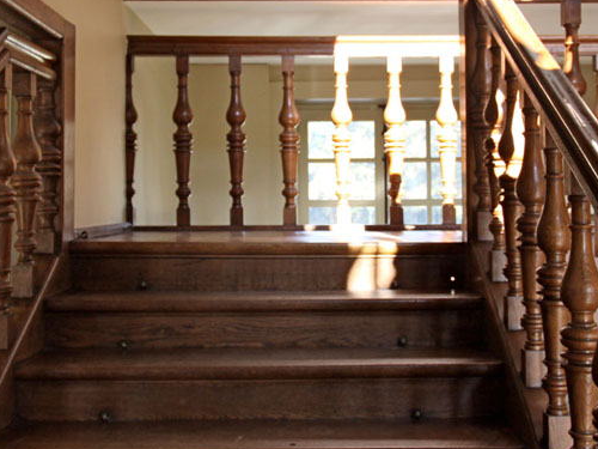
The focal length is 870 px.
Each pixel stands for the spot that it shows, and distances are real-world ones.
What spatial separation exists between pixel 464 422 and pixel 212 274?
89cm

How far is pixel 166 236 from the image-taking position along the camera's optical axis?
10.4 ft

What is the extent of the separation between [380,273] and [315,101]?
11.8 feet

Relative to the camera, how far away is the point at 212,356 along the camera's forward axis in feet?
7.60

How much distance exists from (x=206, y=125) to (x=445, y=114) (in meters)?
2.76

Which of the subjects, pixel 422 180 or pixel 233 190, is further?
pixel 422 180

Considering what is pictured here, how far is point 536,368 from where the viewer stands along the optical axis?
1983 mm

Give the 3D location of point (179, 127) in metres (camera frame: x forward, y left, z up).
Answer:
(3.49, 0.47, 0.39)

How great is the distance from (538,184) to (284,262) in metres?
0.94

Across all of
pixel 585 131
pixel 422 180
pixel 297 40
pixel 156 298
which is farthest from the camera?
pixel 422 180

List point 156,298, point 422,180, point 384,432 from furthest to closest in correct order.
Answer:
point 422,180 → point 156,298 → point 384,432

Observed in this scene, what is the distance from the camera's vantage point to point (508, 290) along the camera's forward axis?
214 cm

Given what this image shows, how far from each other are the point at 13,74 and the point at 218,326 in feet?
2.88

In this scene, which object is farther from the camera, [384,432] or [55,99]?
[55,99]

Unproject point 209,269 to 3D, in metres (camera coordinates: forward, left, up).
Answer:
(2.65, 0.27, -0.13)

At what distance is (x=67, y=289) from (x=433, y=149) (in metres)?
4.38

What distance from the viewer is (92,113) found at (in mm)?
3054

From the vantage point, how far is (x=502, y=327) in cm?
219

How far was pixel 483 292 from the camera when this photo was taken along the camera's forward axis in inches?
93.3

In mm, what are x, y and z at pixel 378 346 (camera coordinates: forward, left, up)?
(2409, -219, -333)

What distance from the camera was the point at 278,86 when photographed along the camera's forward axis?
229 inches

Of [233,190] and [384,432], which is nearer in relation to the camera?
[384,432]

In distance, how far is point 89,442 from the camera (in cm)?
205
